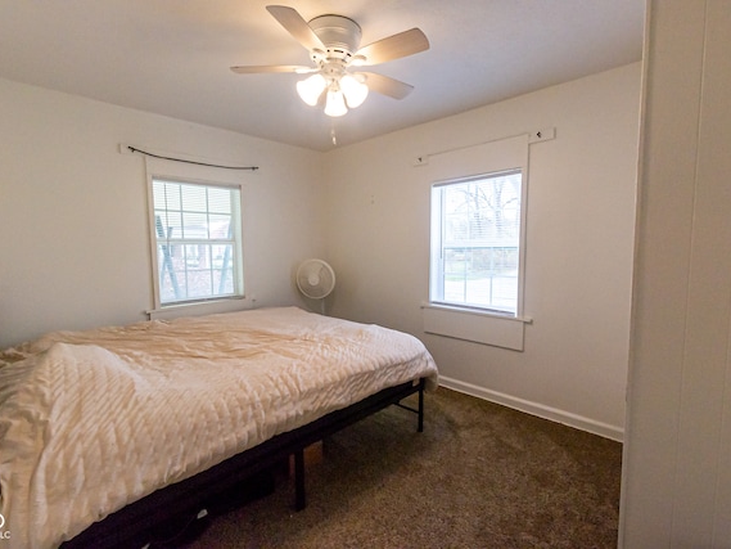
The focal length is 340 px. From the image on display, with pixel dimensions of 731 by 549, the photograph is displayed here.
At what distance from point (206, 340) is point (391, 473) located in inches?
59.8

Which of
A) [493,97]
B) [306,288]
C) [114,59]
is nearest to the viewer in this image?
[114,59]

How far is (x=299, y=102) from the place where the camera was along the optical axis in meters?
2.70

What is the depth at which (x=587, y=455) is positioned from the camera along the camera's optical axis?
217cm

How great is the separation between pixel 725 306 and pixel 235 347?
7.34 ft

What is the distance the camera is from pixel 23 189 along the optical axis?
2362mm

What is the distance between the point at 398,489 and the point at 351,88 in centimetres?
217

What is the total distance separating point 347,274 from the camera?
4.11 metres

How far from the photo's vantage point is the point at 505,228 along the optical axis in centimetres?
287

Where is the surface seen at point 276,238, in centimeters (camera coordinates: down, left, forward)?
(-41, 101, 384)

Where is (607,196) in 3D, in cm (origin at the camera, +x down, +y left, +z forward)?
(-53, -163, 232)

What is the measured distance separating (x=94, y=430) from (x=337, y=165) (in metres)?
3.51

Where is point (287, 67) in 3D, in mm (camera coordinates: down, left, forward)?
(-1049, 399, 1719)

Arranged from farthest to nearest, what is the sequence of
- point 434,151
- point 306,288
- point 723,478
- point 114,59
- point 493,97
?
point 306,288
point 434,151
point 493,97
point 114,59
point 723,478

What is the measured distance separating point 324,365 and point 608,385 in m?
1.99

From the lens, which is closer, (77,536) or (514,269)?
(77,536)

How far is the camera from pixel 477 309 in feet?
10.0

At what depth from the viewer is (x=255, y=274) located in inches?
145

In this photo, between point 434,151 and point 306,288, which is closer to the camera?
point 434,151

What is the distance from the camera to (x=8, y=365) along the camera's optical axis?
1867mm

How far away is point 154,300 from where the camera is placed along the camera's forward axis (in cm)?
299

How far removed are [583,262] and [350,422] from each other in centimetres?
196

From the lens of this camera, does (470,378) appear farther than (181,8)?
Yes
